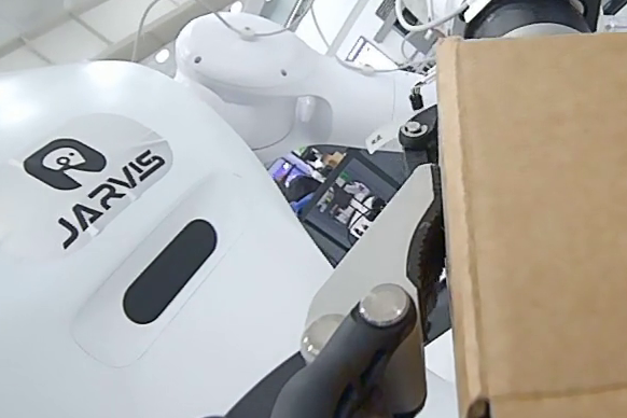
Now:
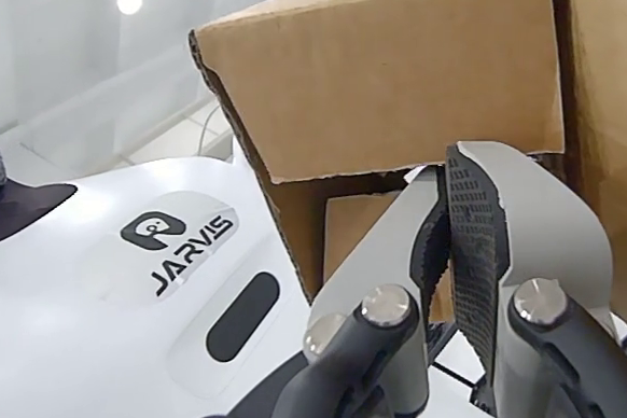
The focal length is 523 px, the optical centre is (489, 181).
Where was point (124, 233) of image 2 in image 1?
[29, 164]
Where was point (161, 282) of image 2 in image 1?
[69, 232]
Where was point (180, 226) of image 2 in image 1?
[99, 161]
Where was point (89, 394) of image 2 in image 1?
out of view
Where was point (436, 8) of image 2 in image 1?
moved
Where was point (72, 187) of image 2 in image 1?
out of view
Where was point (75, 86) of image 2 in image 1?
out of view
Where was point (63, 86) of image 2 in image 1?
out of view
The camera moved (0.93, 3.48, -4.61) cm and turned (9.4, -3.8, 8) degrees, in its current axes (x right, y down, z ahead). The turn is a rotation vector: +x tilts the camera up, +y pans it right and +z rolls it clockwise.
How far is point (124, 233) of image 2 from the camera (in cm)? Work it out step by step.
Same point in image 1: (29, 164)
Lens distortion: too large to triangulate
Estimated depth ≈ 32.2 cm
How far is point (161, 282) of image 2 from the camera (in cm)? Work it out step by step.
Same point in image 1: (69, 232)
Lens distortion: small
Corrected for the turn = (69, 232) rotated by (-9.4, 3.8, -8) degrees = (125, 372)
Disparity in y = 372 - 282 = 90 px
Pixels from centre = 372 - 181 = 191 px
Depth = (focal length * move down - pixels from centre * move ahead) / disparity = (523 * 3.48 - 191 * (-4.61)) / 90 = (1820.04 - (-880.51)) / 90 = 2700.55 / 90 = 30.0 cm
